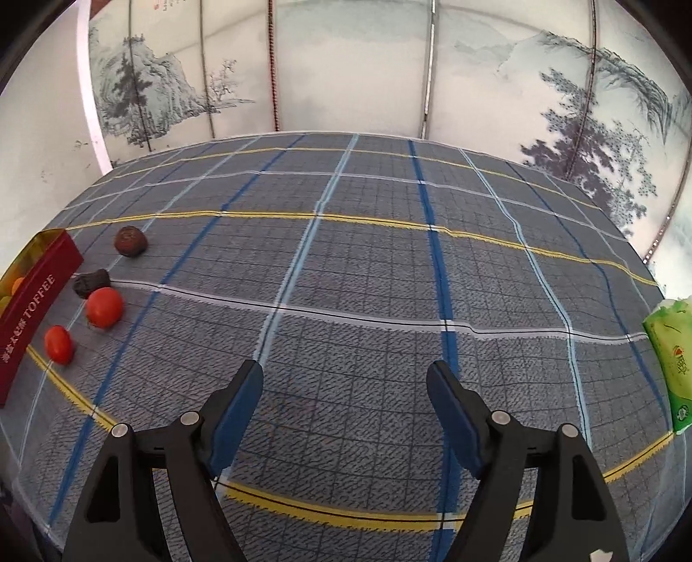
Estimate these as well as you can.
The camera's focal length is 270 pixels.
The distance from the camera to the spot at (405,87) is 0.605 m.
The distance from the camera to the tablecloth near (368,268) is 0.189 m.
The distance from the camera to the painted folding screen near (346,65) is 0.584 m.
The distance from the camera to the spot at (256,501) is 0.088 m.
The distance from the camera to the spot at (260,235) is 0.218 m.
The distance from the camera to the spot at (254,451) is 0.105 m.
